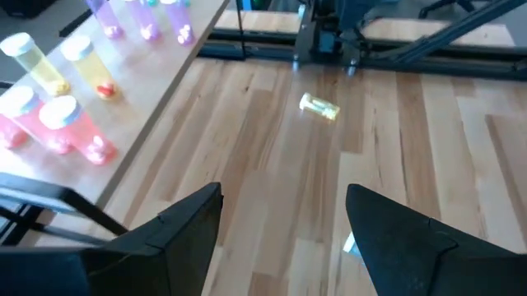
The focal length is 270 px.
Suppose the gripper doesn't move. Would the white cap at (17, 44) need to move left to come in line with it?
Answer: nope
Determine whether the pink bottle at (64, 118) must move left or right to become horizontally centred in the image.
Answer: right
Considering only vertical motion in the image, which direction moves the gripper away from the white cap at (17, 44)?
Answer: down
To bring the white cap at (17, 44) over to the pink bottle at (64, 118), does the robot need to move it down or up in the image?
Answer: down
